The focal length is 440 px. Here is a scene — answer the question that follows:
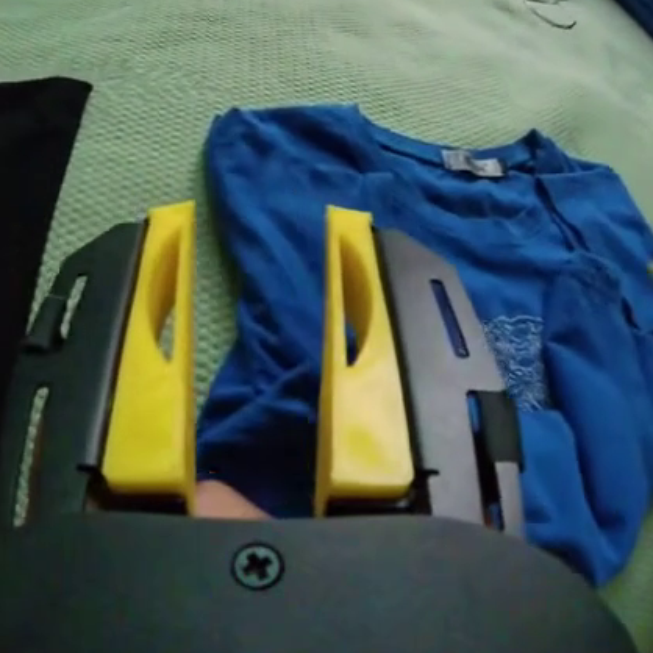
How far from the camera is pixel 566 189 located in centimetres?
42.5

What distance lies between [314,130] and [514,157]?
232 mm

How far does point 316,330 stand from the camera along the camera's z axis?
10.47 inches

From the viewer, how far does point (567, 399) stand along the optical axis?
325mm

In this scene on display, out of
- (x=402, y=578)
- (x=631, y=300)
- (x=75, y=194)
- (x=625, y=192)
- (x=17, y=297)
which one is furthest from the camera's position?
(x=625, y=192)

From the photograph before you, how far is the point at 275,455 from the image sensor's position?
0.24 metres

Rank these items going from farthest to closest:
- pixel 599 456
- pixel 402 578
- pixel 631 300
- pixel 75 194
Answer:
pixel 631 300
pixel 599 456
pixel 75 194
pixel 402 578

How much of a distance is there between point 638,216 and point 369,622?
0.55 m

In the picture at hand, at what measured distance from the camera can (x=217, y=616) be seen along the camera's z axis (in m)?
0.05

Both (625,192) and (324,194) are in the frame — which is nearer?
(324,194)

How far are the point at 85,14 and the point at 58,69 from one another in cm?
10.9

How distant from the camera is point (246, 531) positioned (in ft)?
0.19

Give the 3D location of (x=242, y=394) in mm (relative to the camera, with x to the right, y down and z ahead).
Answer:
(-45, 38, 242)

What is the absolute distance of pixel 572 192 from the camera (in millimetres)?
427

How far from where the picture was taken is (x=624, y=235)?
420mm

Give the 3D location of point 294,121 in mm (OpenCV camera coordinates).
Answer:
(-24, -166, 329)

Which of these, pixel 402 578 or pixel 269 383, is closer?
pixel 402 578

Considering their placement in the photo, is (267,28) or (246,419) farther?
(267,28)

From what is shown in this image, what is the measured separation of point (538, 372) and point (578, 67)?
65.0 centimetres

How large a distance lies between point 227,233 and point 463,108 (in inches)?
12.94

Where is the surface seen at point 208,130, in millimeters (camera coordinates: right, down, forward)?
(-90, -150, 306)

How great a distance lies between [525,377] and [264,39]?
402 millimetres

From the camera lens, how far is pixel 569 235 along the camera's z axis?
40.1 cm
